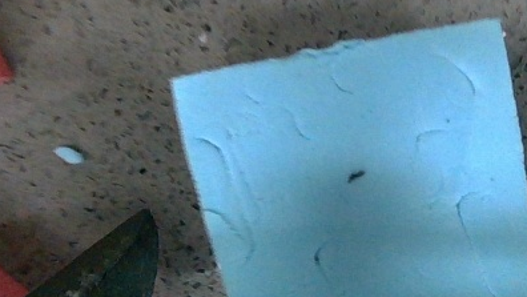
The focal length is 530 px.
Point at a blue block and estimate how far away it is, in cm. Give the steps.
Location: (361, 200)
Edges: (212, 242), (526, 175)
Size in the image = sqrt((526 - 212)^2 + (242 - 175)^2) = 321 px
True size: about 5.6 cm
Depth = focal length * true size / size in the image = 530 * 5.6 / 321 = 9.2 cm
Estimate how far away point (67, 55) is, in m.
0.144
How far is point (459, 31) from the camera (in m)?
0.093
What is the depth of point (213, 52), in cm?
14.7
